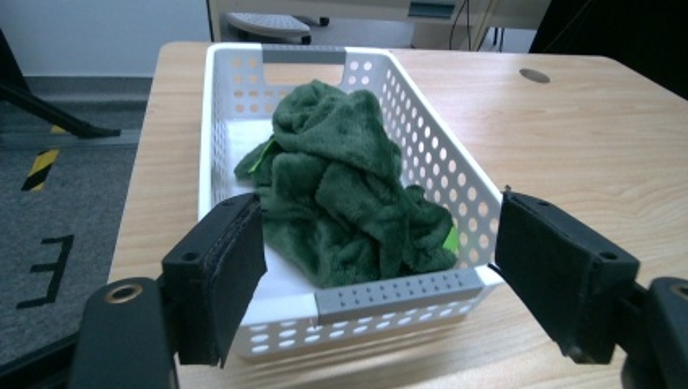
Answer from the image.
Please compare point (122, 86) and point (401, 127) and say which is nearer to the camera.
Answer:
point (401, 127)
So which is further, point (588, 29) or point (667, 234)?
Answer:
point (588, 29)
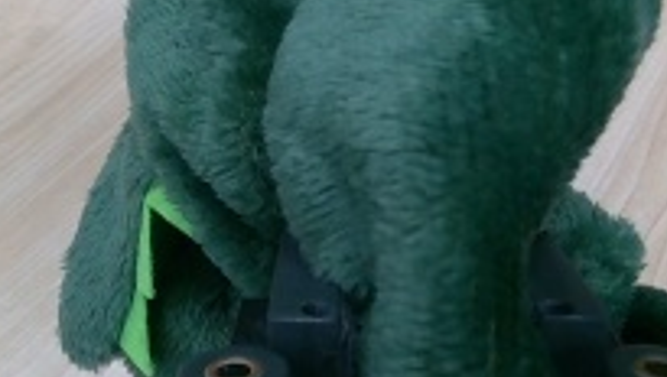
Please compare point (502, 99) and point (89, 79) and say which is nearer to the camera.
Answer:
point (502, 99)
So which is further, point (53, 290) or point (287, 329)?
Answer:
point (53, 290)
